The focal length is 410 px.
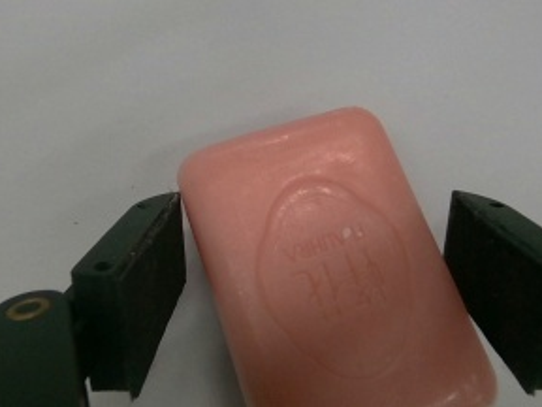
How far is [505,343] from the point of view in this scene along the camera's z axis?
7.6 cm

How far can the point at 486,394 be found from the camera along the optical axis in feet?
0.268

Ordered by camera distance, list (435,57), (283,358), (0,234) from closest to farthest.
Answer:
(283,358) → (0,234) → (435,57)

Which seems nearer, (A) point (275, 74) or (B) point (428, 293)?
(B) point (428, 293)

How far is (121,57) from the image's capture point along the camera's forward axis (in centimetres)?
13.1

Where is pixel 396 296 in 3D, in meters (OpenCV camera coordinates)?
(0.027, 0.020, 0.090)

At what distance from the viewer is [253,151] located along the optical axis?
9.8 centimetres

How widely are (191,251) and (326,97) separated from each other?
65 mm

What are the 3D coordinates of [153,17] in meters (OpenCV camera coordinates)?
(-0.040, -0.062, 0.136)

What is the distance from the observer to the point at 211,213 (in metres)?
0.094

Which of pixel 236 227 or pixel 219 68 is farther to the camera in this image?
pixel 219 68

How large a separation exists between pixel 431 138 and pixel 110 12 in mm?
114

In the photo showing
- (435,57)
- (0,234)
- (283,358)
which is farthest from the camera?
(435,57)

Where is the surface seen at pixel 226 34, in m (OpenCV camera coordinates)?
(-0.015, -0.056, 0.136)

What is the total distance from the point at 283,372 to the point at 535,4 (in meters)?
0.155

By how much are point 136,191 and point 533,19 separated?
150mm

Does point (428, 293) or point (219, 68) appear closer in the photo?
point (428, 293)

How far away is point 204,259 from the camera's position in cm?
9.5

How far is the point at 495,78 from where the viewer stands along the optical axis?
137mm

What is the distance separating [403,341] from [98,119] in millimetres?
106

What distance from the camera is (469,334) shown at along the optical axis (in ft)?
0.258

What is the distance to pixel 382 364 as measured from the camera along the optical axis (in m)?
0.086

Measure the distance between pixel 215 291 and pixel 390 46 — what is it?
0.333 feet
